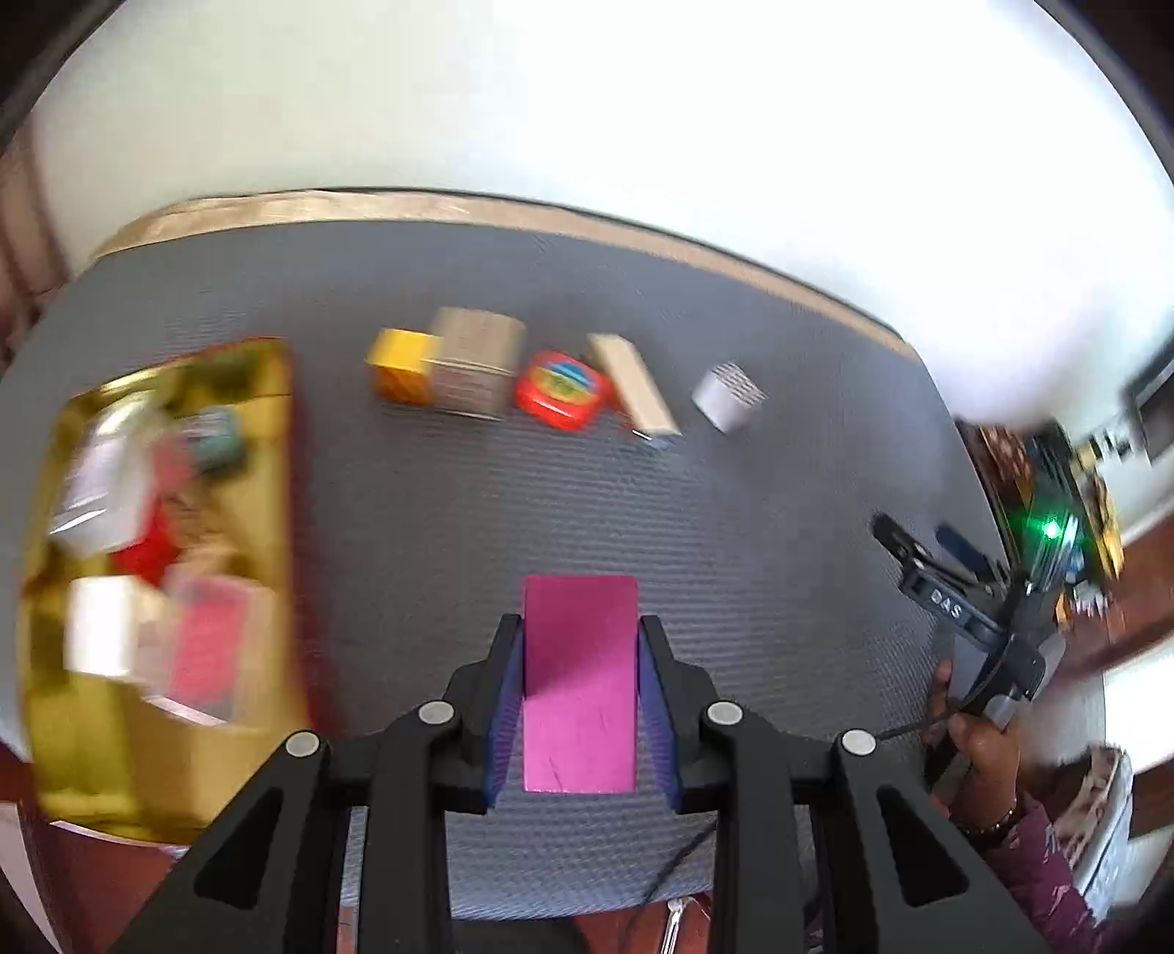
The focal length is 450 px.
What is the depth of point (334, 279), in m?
0.278
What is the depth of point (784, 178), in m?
0.375
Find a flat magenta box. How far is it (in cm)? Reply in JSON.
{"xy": [580, 676], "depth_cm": 10.4}
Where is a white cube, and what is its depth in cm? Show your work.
Pixel: (728, 395)
Edges: (706, 373), (748, 420)
Span in the image = sqrt((748 - 706)^2 + (420 - 373)^2) = 63 px
True span: about 4.2 cm
Depth = focal length * true span / span in the image = 450 * 4.2 / 63 = 30.0 cm
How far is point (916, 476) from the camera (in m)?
0.364
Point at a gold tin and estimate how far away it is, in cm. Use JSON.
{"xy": [272, 456], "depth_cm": 20.5}
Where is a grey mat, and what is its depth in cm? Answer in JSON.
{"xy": [771, 529], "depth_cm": 27.2}
